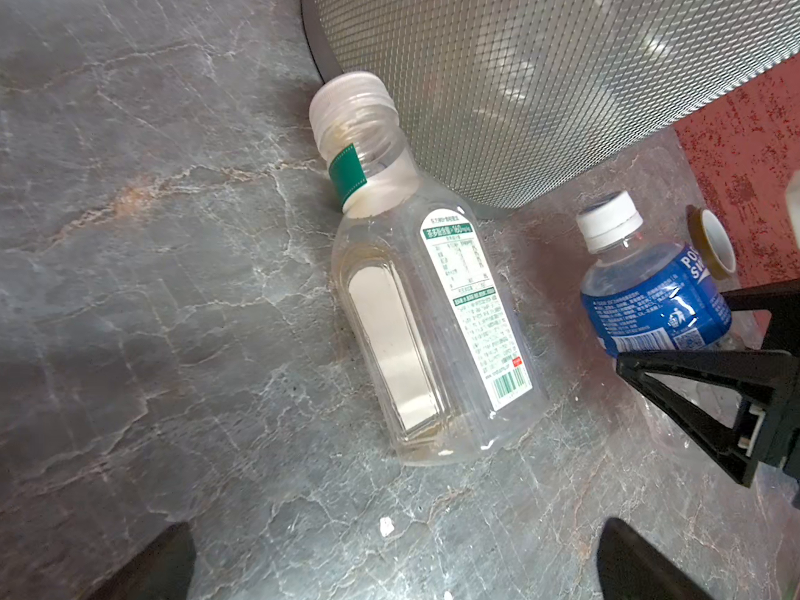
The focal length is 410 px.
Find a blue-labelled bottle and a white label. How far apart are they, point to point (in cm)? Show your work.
Blue-labelled bottle: at (653, 303), depth ≈ 22.3 cm
White label: at (446, 229), depth ≈ 16.7 cm
Difference across the image ≈ 12.3 cm
Depth difference = 22.3 - 16.7 = 5.6 cm
Straight-line distance = sqrt(difference across the image^2 + depth difference^2) = sqrt(12.3^2 + 5.6^2) = 13.5 cm
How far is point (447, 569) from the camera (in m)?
0.190
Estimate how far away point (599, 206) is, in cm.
23.4
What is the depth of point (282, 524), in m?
0.156
